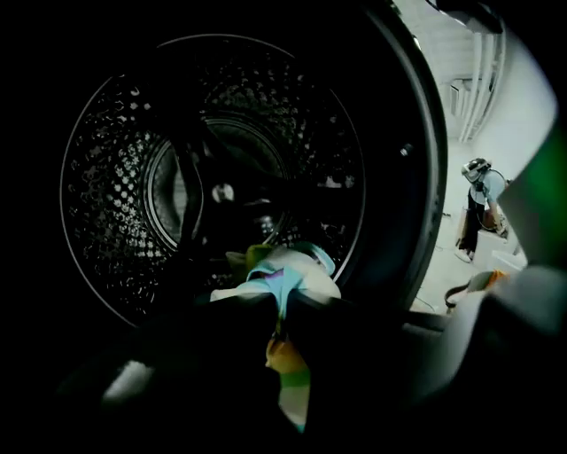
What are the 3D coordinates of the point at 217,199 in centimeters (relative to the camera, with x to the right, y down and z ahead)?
(-22.0, -8.8, 43.8)

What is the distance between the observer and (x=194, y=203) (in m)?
0.368

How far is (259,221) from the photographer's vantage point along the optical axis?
50.4 cm

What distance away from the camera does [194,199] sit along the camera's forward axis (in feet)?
1.195

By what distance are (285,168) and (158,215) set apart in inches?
17.90

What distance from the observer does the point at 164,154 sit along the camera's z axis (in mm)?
295

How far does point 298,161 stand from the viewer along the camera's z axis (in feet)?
1.325

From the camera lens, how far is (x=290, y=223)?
50.8cm

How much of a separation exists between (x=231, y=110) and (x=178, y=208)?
0.339 m

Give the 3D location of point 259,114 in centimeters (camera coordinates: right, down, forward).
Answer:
(-6.2, -32.1, 32.2)

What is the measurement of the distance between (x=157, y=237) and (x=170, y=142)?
295 millimetres

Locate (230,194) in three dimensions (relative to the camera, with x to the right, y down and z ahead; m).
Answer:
(-0.178, -0.110, 0.457)

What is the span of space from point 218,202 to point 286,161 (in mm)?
278

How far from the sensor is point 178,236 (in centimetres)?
37.7

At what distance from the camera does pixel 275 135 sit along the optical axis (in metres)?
0.383

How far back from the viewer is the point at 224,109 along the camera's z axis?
30.0 centimetres

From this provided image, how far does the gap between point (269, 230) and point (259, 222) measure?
0.056 m

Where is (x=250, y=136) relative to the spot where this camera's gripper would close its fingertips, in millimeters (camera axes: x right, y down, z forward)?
(-106, -345, 275)

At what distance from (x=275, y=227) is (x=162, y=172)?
17.06 inches
